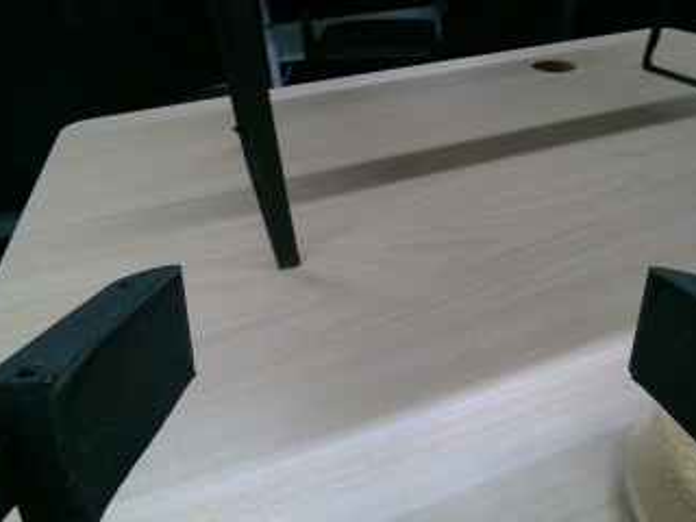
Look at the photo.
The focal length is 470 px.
what is distance between the surface at (x=103, y=244) and the surface at (x=331, y=336)
18.6 cm

Find the depth of the surface at (x=331, y=336).
24.0 cm

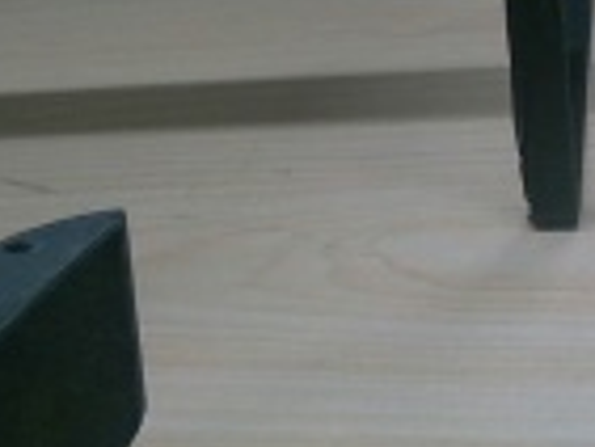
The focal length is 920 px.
what is distance between the surface at (x=525, y=27) and the surface at (x=48, y=402)
20.9 cm

Find the depth of the surface at (x=14, y=10).
60.4 cm

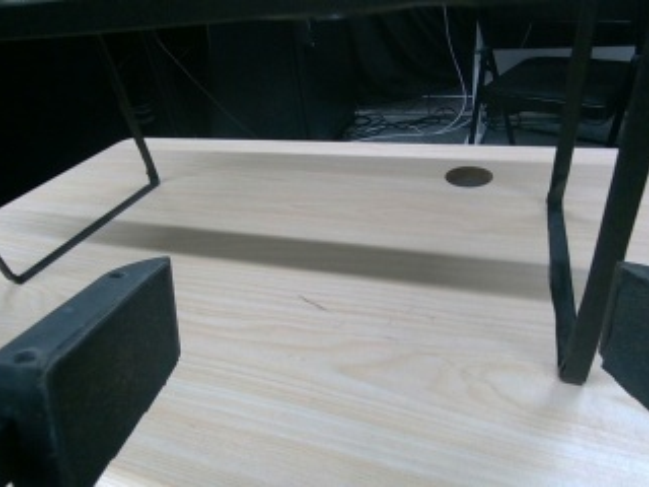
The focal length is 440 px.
what is distance between the surface at (x=570, y=463) and the surface at (x=108, y=183)
57.9 cm

Find the depth of the surface at (x=11, y=228).
51.3 cm

